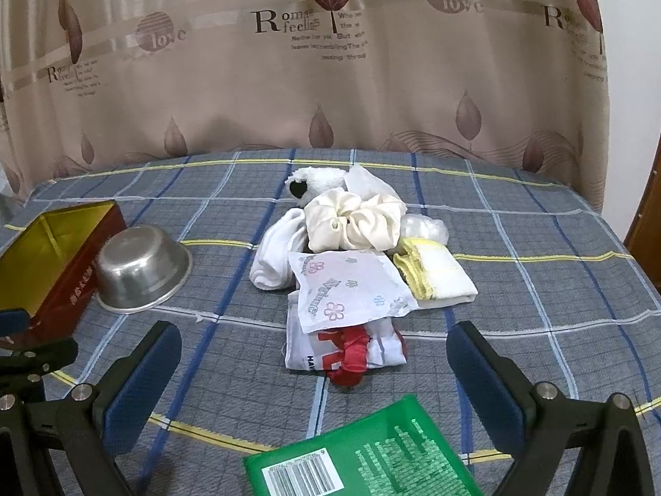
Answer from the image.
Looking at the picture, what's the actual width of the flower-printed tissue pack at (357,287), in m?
0.08m.
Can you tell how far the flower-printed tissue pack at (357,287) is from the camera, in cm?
22cm.
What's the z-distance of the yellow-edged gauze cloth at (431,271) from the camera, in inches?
10in.
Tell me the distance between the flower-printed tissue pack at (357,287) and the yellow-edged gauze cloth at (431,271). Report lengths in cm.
9cm.
